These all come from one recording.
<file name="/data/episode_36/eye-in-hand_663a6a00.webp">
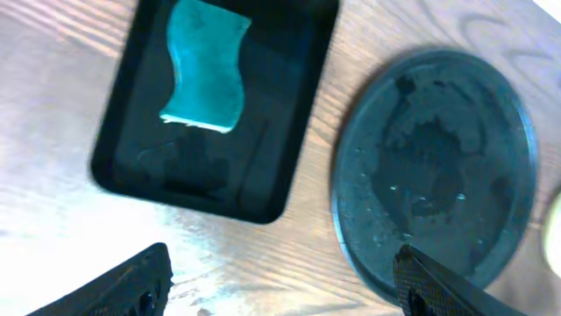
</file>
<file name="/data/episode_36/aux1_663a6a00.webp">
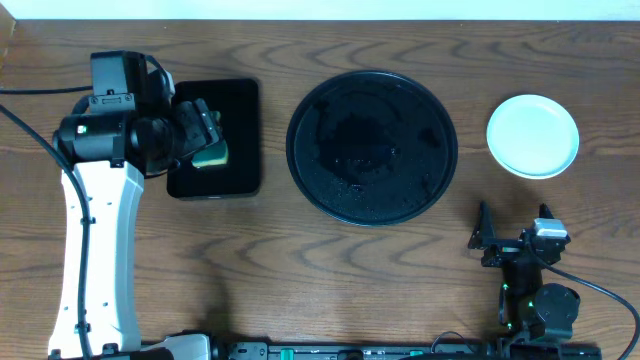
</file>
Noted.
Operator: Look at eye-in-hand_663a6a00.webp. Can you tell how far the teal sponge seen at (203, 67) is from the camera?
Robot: 27.6 centimetres
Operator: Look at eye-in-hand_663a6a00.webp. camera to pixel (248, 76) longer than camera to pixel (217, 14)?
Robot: Yep
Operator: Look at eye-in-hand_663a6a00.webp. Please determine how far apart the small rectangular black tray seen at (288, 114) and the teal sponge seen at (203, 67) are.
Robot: 10.8 centimetres
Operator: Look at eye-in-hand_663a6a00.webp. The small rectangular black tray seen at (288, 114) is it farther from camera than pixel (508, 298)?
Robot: Nope
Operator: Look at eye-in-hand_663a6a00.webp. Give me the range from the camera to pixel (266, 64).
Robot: 32.3 centimetres
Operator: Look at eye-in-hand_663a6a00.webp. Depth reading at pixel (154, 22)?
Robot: 28.4 centimetres
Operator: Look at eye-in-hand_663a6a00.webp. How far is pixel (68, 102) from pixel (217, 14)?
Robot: 16.5 centimetres
